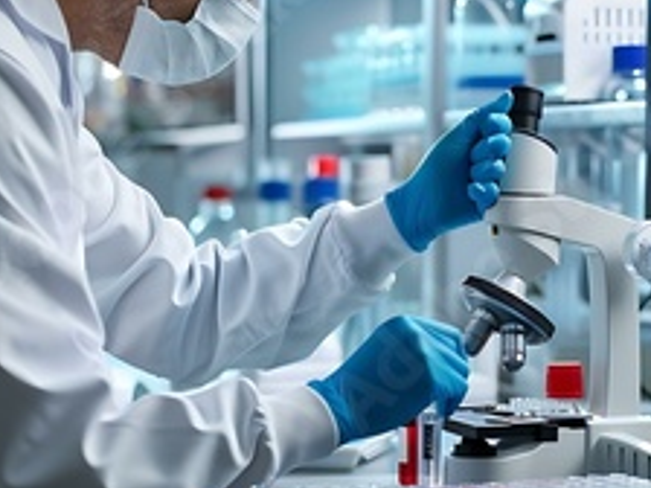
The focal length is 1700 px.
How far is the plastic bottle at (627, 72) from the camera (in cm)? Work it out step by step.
Edges: (624, 44), (624, 100)
Actual size: about 8.9 cm
Size in pixels = 100 - 44 = 56 px
Distance from the camera = focal length * actual size / size in pixels = 1700 * 8.9 / 56 = 270.2 cm
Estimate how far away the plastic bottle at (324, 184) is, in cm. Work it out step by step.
Edges: (313, 155), (313, 213)
Actual size: about 12.3 cm
Size in pixels = 213 - 155 = 58 px
Distance from the camera = focal length * actual size / size in pixels = 1700 * 12.3 / 58 = 360.5 cm
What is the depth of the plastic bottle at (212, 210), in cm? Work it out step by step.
Edges: (223, 184), (223, 244)
Actual size: about 15.6 cm
Size in pixels = 244 - 184 = 60 px
Distance from the camera = focal length * actual size / size in pixels = 1700 * 15.6 / 60 = 442.0 cm
